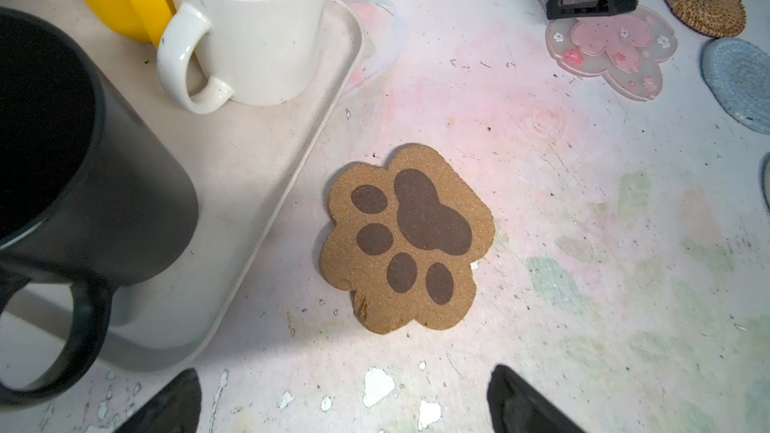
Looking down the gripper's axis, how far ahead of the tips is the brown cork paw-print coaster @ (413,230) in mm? 112
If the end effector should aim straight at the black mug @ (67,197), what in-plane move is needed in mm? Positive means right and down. (-79, -52)
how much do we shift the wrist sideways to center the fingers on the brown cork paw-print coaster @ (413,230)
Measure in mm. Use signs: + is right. 48
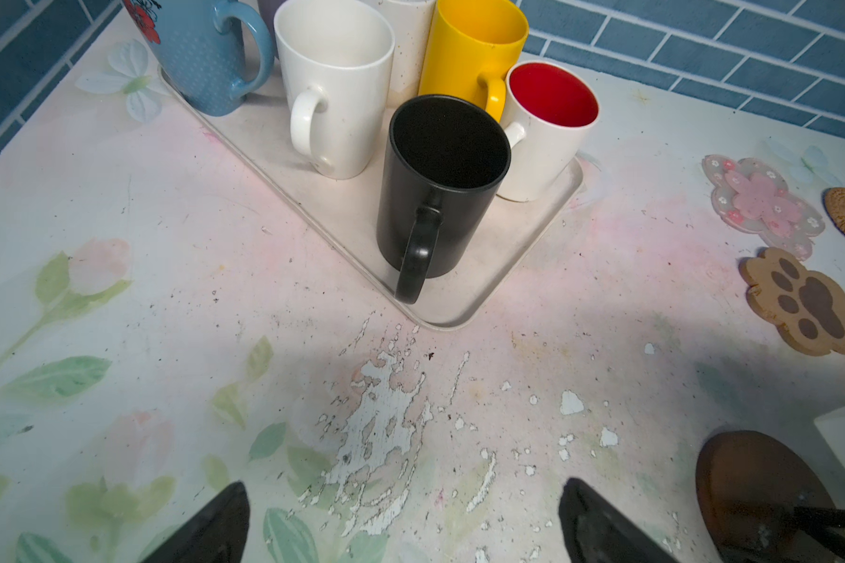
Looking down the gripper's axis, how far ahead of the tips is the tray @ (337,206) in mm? 235
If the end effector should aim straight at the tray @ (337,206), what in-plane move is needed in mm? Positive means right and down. (-62, -30)
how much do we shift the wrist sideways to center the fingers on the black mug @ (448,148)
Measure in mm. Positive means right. 34
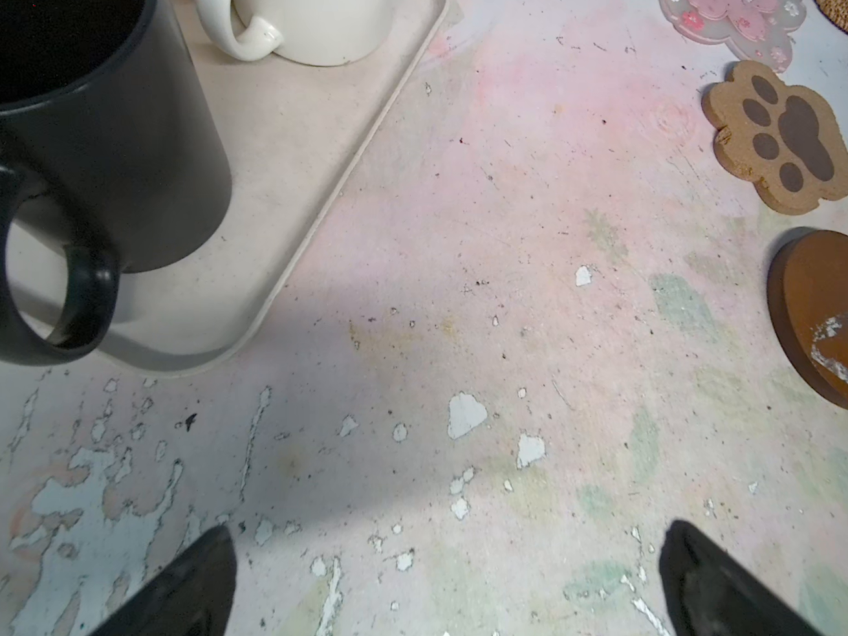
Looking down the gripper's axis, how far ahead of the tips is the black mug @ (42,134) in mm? 48
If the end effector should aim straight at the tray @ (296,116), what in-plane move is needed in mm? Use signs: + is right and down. (-79, -57)
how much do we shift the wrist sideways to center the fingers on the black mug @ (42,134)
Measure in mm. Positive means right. -99
